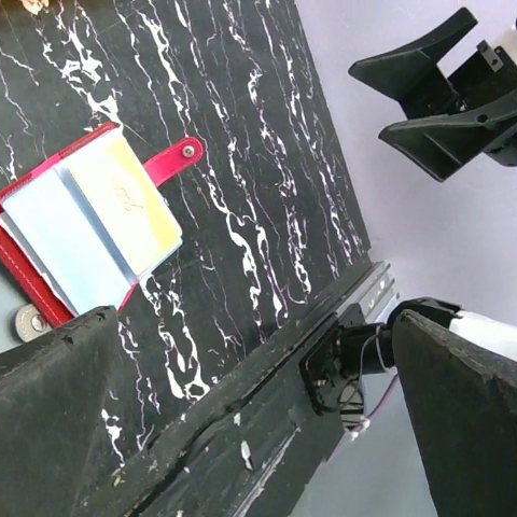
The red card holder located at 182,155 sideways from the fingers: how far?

left by 6.2cm

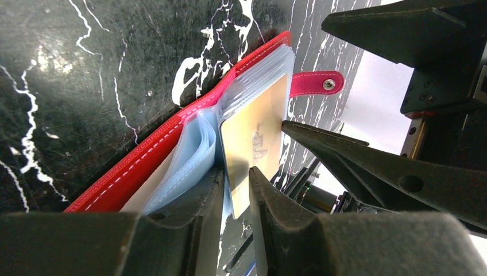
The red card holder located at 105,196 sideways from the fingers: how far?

left by 4.3cm

